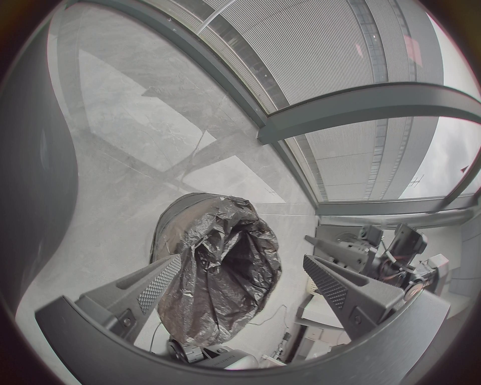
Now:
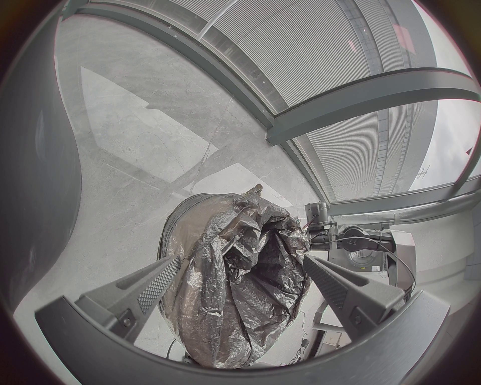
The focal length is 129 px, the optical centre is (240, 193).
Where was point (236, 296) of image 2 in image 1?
[212, 286]
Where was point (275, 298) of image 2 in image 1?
[246, 290]
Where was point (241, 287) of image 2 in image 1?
[218, 278]
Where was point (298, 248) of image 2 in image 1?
[267, 248]
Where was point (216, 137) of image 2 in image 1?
[206, 135]
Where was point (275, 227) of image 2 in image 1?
[246, 228]
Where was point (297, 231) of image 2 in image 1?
[266, 233]
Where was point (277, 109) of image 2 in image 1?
[270, 108]
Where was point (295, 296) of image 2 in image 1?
[264, 290]
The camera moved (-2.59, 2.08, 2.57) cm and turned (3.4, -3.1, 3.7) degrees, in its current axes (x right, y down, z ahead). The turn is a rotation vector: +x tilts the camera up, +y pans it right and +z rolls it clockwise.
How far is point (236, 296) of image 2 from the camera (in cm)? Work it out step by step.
In image 1: (212, 286)
Lens distortion: too large to triangulate
Depth ≈ 18.7 cm
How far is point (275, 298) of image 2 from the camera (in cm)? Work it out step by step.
In image 1: (246, 290)
Lens distortion: too large to triangulate
Depth ≈ 18.4 cm
